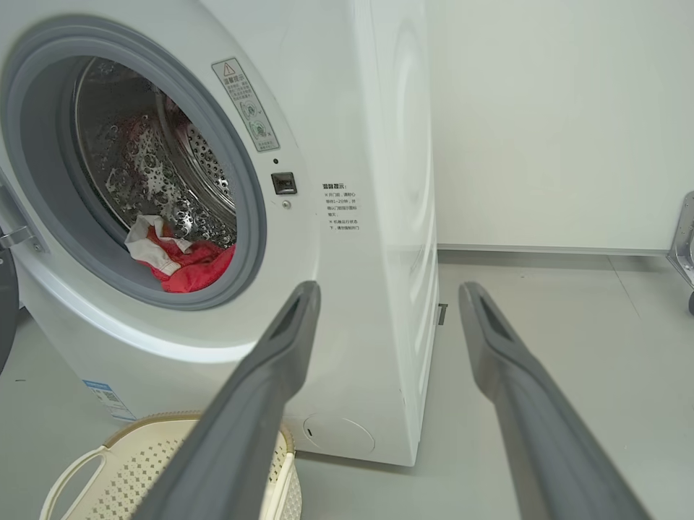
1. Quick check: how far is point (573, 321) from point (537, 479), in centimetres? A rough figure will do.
77 cm
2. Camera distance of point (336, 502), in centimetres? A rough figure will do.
47 cm
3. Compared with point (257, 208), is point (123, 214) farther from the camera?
Yes
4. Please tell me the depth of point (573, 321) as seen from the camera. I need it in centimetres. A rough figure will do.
69 cm
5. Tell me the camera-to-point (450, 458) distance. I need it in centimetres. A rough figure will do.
49 cm
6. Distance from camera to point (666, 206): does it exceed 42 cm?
Yes
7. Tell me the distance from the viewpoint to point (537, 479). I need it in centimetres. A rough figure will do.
5 cm
